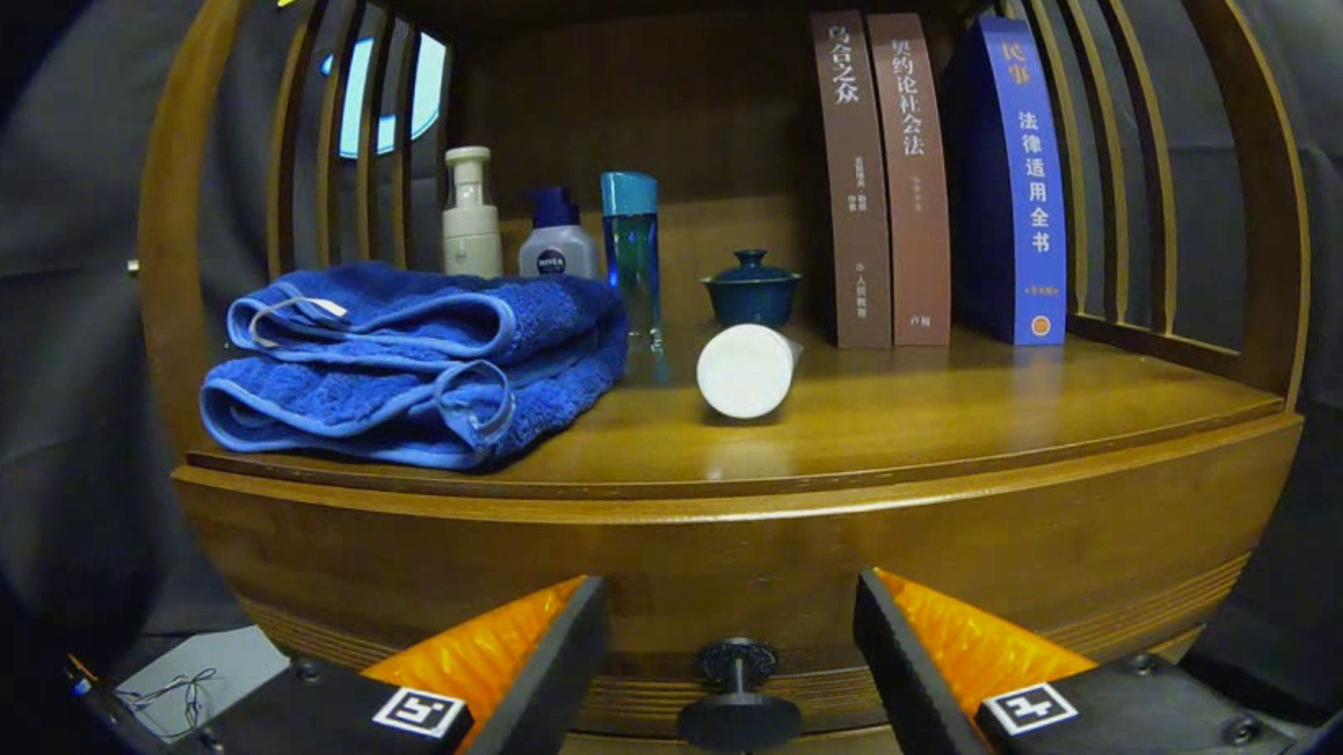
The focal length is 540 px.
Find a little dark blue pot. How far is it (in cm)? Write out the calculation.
Location: (754, 290)
Endpoints: (706, 286), (794, 289)
Size in the image = sqrt((794 - 706)^2 + (289 - 286)^2) = 88 px
True size ≈ 6.2 cm
Depth = focal length * true size / size in the image = 540 * 6.2 / 88 = 38.0 cm
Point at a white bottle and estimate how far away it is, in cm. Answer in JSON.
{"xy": [469, 216], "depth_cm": 34.6}
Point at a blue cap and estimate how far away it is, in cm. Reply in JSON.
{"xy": [629, 188], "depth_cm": 34.3}
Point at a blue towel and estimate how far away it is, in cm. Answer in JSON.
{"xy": [419, 368], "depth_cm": 16.6}
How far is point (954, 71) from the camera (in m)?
0.321
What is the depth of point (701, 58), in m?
0.432
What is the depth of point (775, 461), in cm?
16.4
